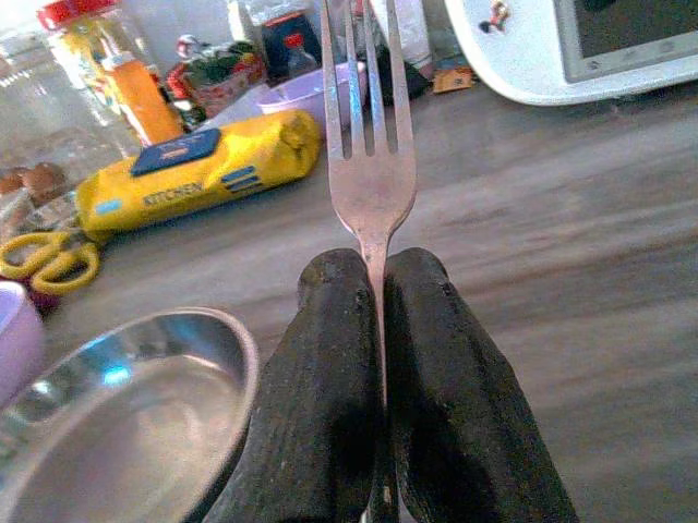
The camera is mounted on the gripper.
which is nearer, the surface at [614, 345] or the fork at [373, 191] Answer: The fork at [373, 191]
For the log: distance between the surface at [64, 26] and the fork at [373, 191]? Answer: 68.3 cm
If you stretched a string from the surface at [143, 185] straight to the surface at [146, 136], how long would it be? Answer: 16.3 cm
